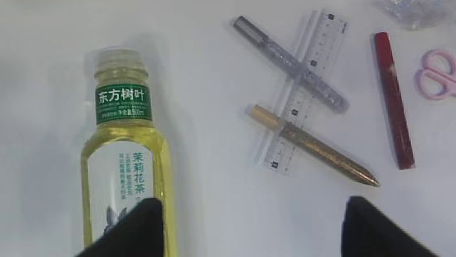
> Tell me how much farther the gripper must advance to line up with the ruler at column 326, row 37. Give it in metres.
0.28 metres
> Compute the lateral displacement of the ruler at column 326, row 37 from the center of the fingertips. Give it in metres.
0.07 metres right
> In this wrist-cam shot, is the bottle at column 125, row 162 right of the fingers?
no
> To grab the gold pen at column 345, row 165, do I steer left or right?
right
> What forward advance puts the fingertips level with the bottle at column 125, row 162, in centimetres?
15 centimetres
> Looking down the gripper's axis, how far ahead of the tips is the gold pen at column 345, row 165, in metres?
0.22 metres
